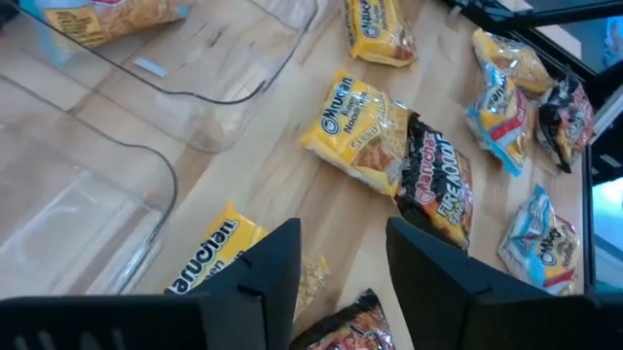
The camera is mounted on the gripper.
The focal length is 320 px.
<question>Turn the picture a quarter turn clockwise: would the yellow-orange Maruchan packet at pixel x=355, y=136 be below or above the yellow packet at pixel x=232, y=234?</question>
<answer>Below.</answer>
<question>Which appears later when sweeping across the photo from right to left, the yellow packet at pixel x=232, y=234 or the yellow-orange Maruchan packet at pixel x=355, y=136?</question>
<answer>The yellow packet.</answer>
